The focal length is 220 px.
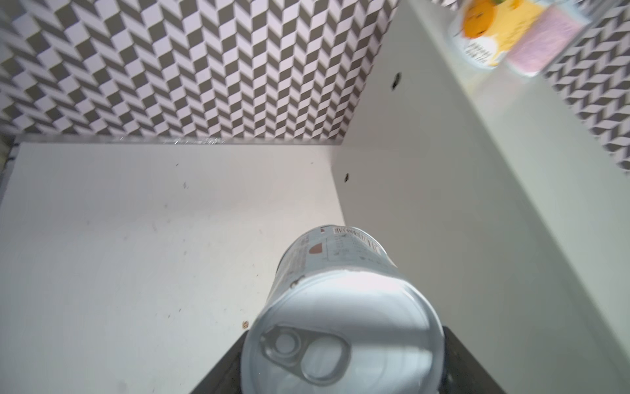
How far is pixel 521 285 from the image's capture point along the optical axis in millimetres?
188

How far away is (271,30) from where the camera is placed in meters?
0.384

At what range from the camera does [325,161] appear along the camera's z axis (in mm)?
578

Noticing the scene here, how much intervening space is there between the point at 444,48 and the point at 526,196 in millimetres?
177

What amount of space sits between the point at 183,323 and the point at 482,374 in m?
0.422

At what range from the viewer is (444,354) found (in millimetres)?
70

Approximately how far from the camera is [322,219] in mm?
502

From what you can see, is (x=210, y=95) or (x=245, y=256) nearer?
(x=245, y=256)

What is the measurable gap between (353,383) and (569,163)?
29.9cm

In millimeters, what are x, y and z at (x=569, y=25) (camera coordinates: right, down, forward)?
(258, -201, 247)

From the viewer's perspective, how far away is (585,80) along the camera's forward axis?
56.4cm

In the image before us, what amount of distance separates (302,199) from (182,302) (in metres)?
0.284

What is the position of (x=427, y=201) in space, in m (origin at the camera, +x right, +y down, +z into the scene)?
(0.112, -0.016, 0.275)

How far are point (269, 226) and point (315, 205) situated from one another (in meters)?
0.116

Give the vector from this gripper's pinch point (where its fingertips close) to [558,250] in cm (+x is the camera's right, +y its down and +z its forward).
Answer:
(16.5, -2.7, 6.9)

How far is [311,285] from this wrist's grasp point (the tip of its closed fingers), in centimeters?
4.2

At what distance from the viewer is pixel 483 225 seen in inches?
8.42

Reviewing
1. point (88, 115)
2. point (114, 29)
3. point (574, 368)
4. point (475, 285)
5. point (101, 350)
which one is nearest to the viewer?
point (574, 368)

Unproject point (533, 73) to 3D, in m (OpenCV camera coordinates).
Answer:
(0.258, -0.178, 0.291)

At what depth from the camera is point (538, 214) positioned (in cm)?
17.2

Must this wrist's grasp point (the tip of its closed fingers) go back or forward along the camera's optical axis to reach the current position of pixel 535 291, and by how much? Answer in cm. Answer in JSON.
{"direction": "forward", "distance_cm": 8.5}

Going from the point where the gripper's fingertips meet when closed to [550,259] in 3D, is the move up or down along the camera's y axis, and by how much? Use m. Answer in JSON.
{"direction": "up", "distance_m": 0.019}

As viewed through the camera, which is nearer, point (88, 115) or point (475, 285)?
point (475, 285)

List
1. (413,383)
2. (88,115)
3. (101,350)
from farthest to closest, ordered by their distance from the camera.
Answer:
(88,115) → (101,350) → (413,383)

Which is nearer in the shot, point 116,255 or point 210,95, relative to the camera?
point 116,255

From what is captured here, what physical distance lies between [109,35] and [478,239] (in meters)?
0.585

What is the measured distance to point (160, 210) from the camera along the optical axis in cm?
40.7
